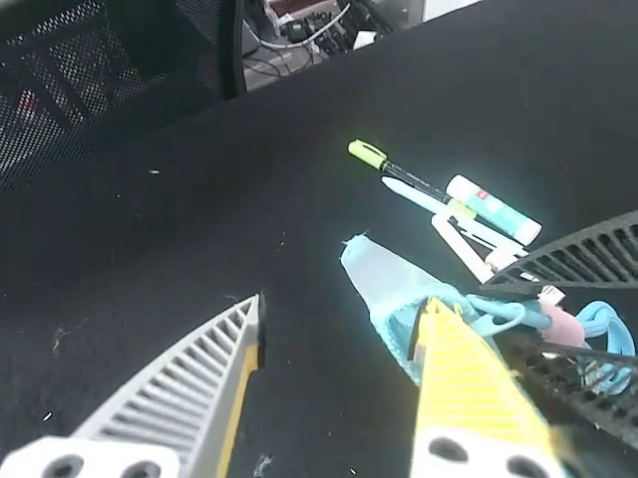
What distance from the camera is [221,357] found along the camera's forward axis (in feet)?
0.338

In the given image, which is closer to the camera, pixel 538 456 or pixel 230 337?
pixel 538 456

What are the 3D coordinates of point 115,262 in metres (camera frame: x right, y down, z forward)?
(-0.192, 0.029, 0.453)

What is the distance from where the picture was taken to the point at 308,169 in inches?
18.67

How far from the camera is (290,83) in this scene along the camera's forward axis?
0.556 m

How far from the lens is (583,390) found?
0.137 meters

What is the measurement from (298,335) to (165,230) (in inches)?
7.31

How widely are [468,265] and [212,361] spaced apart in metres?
0.320

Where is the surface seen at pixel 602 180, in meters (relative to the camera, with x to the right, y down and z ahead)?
(0.263, -0.047, 0.407)

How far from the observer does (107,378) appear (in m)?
0.384

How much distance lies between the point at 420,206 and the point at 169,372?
1.180ft

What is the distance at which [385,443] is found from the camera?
32.0 cm

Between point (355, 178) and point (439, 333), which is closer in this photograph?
point (439, 333)

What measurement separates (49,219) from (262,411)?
0.333 meters

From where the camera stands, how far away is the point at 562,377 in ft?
0.468

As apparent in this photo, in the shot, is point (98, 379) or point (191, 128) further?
point (191, 128)

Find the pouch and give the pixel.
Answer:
(385, 284)

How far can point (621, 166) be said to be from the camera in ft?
1.348
